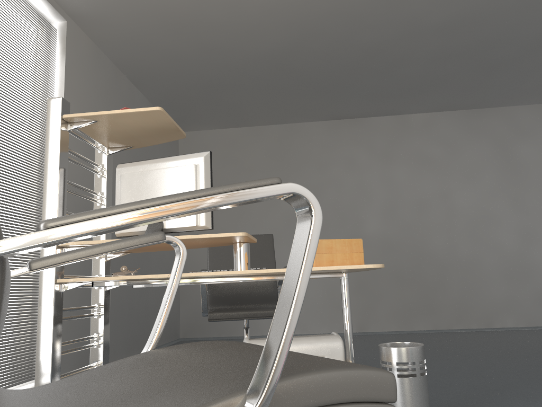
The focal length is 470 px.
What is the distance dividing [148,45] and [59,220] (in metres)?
4.45

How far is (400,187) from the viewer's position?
648 cm

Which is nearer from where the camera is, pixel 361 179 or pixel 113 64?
pixel 113 64

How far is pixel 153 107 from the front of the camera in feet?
6.90

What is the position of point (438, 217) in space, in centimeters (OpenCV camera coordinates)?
(227, 19, 635)

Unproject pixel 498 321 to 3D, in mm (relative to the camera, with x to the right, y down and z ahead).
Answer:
(2930, 1518, 6050)

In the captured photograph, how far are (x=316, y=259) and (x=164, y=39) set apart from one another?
128 inches

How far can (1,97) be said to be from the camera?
124 inches

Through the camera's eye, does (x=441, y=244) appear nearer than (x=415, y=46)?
No

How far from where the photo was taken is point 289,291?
22.4 inches

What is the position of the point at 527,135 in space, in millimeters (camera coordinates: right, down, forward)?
(3511, -929, 6414)

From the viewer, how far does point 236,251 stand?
223 cm

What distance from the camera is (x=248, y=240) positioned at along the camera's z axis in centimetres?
217

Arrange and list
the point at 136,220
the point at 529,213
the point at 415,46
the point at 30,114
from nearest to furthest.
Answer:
the point at 136,220
the point at 30,114
the point at 415,46
the point at 529,213

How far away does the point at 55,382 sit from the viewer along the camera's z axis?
86 cm

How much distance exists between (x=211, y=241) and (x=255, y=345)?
125 centimetres

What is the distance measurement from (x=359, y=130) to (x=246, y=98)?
5.86 ft

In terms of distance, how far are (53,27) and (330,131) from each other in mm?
3918

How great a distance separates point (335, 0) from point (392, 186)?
10.4 feet

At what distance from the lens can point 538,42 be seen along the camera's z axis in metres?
4.76

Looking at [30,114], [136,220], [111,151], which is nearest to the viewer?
[136,220]

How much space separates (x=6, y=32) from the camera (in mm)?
3250

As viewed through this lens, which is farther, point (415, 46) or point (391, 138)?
point (391, 138)
